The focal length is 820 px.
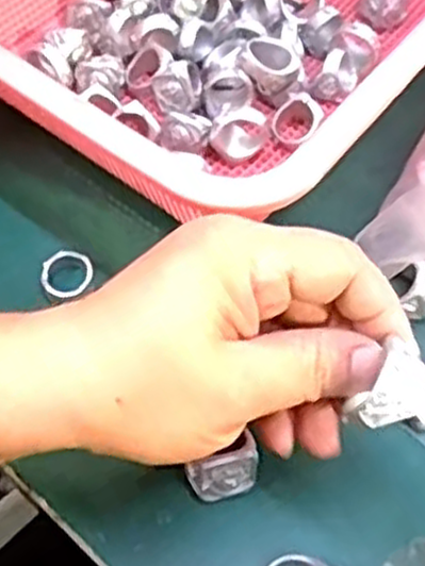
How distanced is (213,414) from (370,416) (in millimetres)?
45

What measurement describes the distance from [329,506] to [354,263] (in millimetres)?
106

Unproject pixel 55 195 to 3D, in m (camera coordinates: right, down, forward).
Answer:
(-0.074, -0.041, 0.381)

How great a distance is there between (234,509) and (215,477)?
0.019m

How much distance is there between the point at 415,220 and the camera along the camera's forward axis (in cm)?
30.1

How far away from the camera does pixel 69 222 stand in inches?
14.79

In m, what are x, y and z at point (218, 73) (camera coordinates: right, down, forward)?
(0.003, -0.102, 0.388)

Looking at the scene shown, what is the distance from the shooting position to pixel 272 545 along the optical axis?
0.302 meters

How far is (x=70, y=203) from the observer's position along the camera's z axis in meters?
0.380

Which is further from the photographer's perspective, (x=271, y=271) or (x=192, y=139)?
(x=192, y=139)

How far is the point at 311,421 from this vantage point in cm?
27.0

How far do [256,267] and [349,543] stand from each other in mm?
122

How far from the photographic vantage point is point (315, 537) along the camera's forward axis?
30.4 cm

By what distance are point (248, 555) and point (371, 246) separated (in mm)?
120

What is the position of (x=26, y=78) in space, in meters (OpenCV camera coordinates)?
(-0.071, -0.078, 0.305)

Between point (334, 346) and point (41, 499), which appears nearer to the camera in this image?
point (334, 346)

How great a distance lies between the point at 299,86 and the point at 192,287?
0.190 meters

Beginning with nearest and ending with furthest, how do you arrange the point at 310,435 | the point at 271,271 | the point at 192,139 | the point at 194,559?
the point at 271,271 → the point at 310,435 → the point at 194,559 → the point at 192,139

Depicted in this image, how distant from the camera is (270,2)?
41.8 cm

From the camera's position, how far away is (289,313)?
10.34 inches

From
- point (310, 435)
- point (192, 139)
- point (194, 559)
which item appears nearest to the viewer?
point (310, 435)

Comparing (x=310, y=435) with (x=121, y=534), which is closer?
(x=310, y=435)

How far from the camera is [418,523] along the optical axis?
0.309 m
